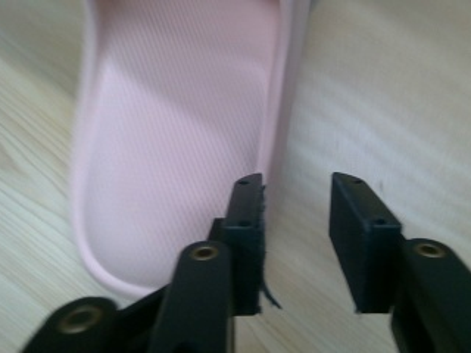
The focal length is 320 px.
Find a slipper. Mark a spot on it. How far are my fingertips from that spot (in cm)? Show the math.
Where the fingertips would meet: pixel (295, 194), depth: about 11.2 cm
Slipper: pixel (189, 61), depth: about 16.8 cm
Ahead = object depth - fingertip depth = 16.8 - 11.2 = 5.6 cm
Right of the fingertips: about -5.1 cm
Down from the fingertips: about -6.7 cm
Distance = sqrt(ahead^2 + right^2 + down^2) = sqrt(5.6^2 + (-5.1)^2 + (-6.7)^2) = 10.1 cm
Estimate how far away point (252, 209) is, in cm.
8.1
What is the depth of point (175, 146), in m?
0.15
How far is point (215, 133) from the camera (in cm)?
16.0
